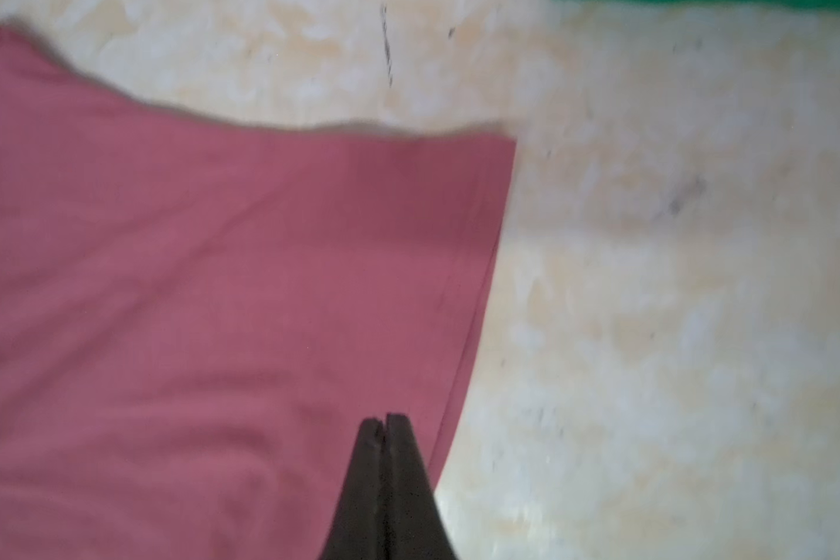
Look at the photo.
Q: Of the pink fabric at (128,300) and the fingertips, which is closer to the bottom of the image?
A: the fingertips
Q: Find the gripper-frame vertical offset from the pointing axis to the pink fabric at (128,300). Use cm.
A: 4.6 centimeters down
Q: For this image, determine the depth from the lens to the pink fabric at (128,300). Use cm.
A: about 21.9 centimeters
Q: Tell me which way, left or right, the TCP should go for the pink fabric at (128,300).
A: left
